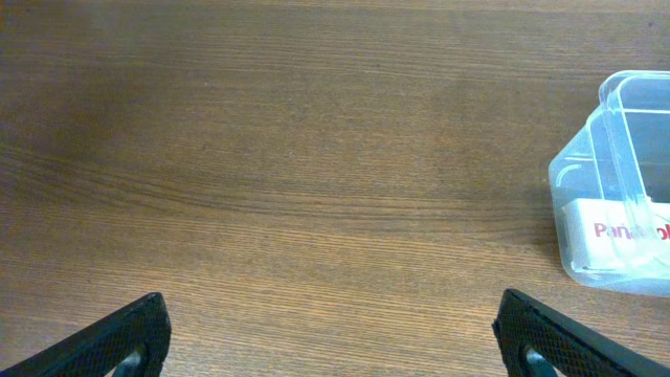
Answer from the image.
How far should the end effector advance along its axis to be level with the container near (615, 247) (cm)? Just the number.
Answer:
13.0
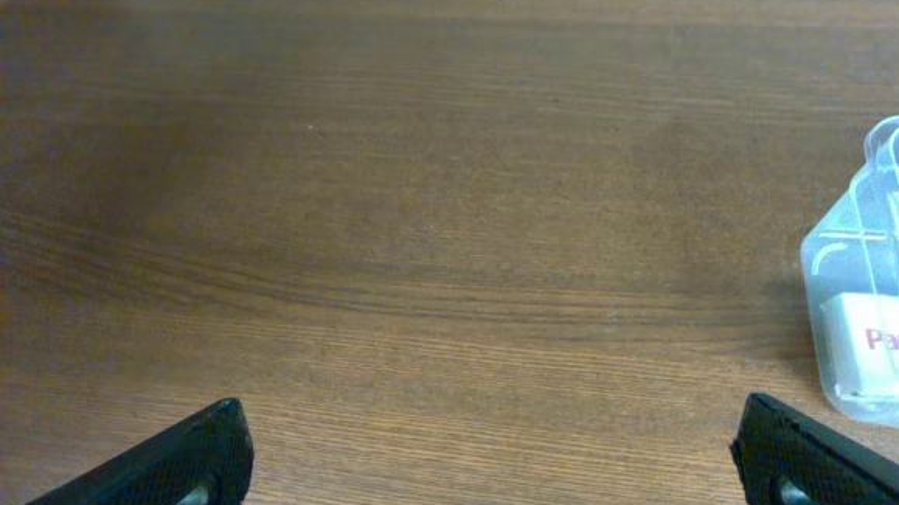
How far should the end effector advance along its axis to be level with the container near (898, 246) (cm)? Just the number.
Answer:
11.9
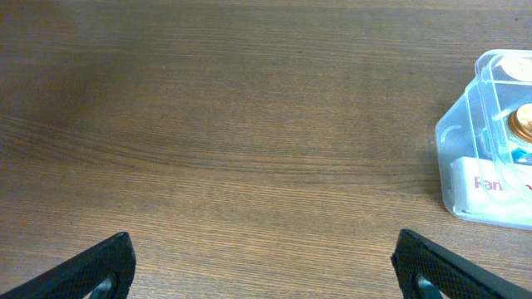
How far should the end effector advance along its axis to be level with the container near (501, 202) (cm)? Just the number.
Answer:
12.6
